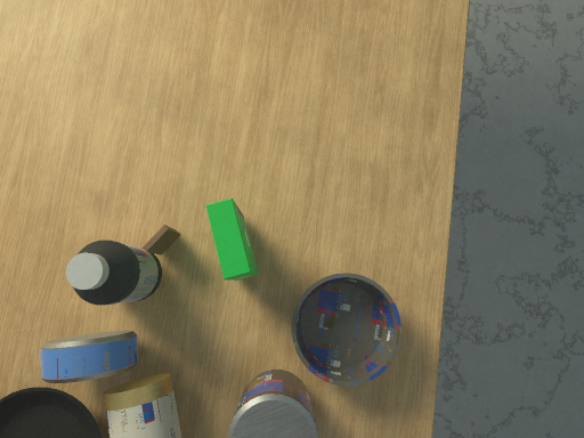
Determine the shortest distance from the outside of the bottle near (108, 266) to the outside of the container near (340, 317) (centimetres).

14.7 cm.

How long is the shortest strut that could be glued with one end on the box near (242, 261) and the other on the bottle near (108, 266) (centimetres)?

7.7 cm.

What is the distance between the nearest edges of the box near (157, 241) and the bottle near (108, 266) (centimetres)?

0.5 cm.

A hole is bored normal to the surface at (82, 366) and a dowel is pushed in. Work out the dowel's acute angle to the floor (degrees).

76 degrees.

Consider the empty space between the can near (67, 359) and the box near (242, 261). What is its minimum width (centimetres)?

10.9 cm.

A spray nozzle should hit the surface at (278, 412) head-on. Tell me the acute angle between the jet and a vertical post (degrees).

0 degrees.

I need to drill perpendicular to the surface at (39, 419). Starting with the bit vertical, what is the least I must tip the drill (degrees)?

0 degrees.

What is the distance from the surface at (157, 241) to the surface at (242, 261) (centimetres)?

10.6 cm.

